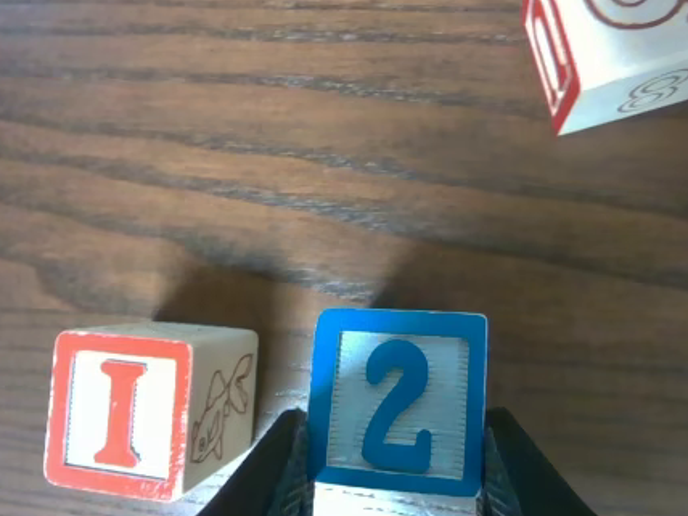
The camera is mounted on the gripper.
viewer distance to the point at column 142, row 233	0.14 m
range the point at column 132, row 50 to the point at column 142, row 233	0.05 m
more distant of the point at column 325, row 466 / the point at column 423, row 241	The point at column 423, row 241
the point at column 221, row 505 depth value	0.07 m
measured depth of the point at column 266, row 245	0.13 m
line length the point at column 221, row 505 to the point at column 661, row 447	0.09 m
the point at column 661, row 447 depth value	0.10 m
